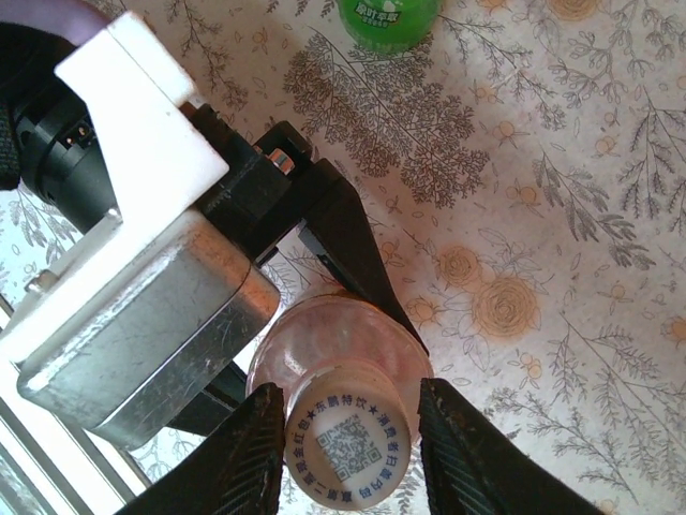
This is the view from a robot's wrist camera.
Sorting the green bottle at (384, 26) and the white cap at (348, 442) by pixel row counted from the top, largest first, which ends up first in the list: the white cap at (348, 442) or the green bottle at (384, 26)?
Options: the green bottle | the white cap
Answer:
the white cap
To stretch a string straight from the camera to one object, which needs the shorter string, the green bottle at (384, 26) or the white cap at (348, 442)?
Options: the green bottle | the white cap
Answer:
the white cap
If you slide a card upward over the picture from the bottom, which of the white cap at (348, 442) or the green bottle at (384, 26) disappears sooner?
Options: the green bottle | the white cap
Answer:
the white cap
